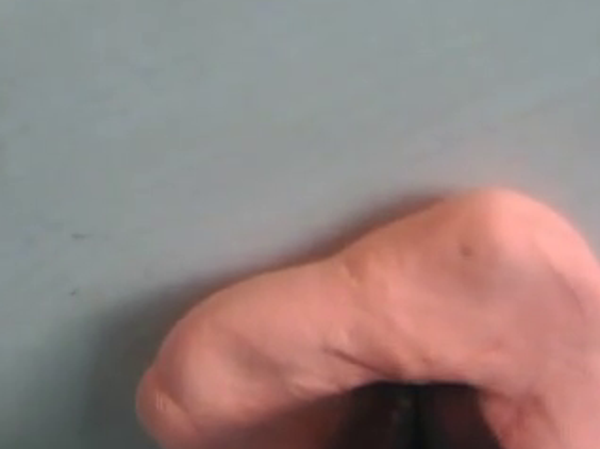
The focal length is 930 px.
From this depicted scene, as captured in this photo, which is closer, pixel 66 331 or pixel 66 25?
pixel 66 25

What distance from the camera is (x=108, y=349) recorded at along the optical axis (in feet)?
0.422

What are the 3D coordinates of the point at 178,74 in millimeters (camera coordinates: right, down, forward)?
(-14, -17, 109)

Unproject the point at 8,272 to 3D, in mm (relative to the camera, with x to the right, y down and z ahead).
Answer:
(-36, 6, 123)

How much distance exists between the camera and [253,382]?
0.385ft

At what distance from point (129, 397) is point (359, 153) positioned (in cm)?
4.8

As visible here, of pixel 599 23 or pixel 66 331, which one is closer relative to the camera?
pixel 599 23

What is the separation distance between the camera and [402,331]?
0.365 ft

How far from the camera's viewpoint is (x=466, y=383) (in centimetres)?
11.4

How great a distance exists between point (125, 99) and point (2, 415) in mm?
51

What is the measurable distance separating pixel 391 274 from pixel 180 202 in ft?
0.091

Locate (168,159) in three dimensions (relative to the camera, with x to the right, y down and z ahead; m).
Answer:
(-0.016, -0.008, 0.115)

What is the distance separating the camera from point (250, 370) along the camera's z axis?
0.383ft

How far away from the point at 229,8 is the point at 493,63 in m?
0.031

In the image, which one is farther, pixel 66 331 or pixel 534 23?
pixel 66 331

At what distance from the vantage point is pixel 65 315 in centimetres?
12.6

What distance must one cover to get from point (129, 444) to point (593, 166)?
0.075 meters

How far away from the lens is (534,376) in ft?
0.379

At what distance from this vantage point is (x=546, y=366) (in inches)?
4.53

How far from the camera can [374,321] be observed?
111mm

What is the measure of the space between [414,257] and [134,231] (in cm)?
3.5
